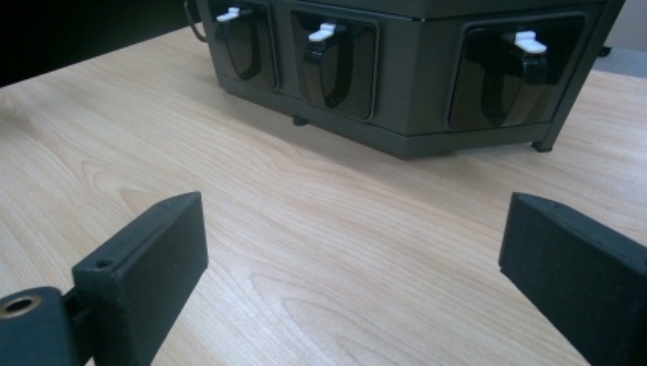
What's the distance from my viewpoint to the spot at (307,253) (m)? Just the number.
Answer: 0.224
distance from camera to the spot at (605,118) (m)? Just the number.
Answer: 0.343
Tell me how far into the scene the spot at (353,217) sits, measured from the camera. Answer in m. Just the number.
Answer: 0.248
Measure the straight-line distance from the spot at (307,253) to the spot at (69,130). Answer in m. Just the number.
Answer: 0.340
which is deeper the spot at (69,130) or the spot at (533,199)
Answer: spot at (69,130)
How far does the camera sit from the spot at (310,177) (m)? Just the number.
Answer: 0.288
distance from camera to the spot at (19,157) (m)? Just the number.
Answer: 0.339
